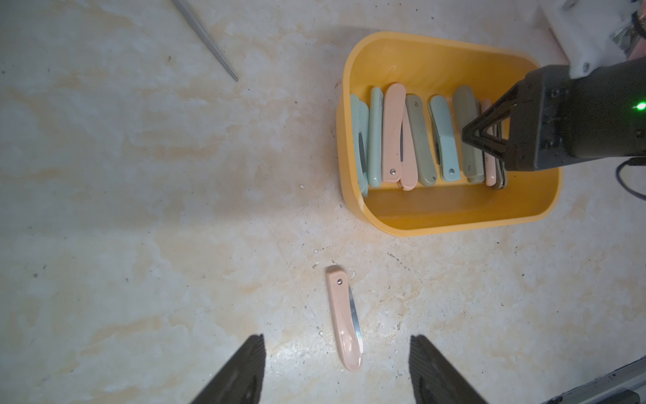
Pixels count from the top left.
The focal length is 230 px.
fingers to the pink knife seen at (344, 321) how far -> About 14.6 cm
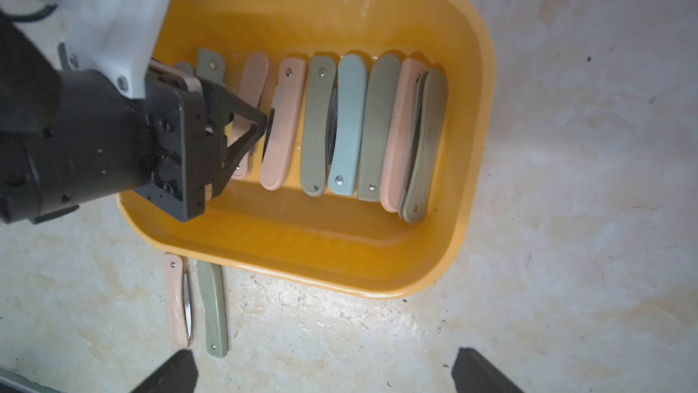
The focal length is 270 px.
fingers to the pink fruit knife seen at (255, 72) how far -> About 19.6 cm
